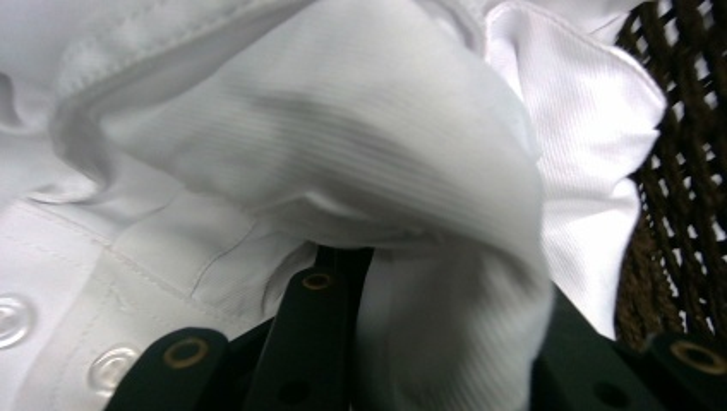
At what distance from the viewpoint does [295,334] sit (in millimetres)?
63

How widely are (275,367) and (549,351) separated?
4.3cm

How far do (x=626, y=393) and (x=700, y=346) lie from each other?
23 millimetres

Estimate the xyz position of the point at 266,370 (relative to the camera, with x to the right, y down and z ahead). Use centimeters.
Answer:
(-1.5, 2.5, 5.6)

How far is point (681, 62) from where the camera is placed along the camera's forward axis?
16.8 centimetres

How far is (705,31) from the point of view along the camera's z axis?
0.545 feet

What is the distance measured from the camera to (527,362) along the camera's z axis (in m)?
0.058

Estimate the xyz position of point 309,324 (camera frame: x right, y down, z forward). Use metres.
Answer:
(-0.010, 0.021, 0.065)

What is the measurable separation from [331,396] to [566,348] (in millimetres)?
38

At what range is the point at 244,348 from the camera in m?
0.068

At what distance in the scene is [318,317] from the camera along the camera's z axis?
67mm

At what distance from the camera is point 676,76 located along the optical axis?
0.170m

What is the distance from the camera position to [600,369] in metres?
0.055

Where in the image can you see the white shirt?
(343,161)
